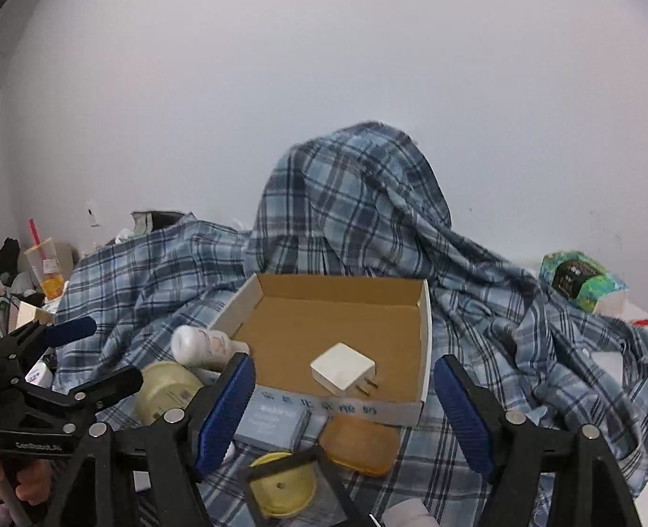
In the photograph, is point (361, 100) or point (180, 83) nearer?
point (361, 100)

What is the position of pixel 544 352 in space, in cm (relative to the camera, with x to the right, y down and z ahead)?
(22.6, 8.9, 22.7)

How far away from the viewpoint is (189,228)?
485 mm

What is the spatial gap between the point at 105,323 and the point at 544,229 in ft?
2.43

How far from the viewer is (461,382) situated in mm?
82

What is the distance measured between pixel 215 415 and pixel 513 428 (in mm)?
84

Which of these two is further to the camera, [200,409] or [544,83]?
[544,83]

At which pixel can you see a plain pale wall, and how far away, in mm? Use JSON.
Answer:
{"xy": [343, 83], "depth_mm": 410}

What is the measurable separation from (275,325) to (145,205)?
1.897ft

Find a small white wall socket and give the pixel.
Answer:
(91, 211)

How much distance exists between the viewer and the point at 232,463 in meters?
0.20

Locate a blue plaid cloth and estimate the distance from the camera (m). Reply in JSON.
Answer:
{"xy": [358, 201], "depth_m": 0.340}

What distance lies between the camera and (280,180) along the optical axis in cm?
35.5

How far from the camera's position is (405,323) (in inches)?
13.41

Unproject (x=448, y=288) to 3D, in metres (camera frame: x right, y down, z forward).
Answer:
(0.157, 0.031, 0.344)

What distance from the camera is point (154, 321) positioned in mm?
397

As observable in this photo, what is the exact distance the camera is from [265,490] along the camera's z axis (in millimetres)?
171

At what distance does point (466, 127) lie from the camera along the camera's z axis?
0.38 metres

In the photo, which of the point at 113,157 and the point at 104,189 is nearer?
the point at 113,157

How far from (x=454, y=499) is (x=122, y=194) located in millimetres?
962
